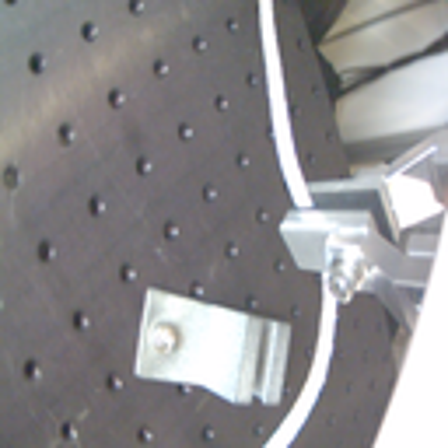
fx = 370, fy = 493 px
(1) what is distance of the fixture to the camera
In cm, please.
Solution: 16.4
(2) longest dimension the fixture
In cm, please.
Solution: 6.5
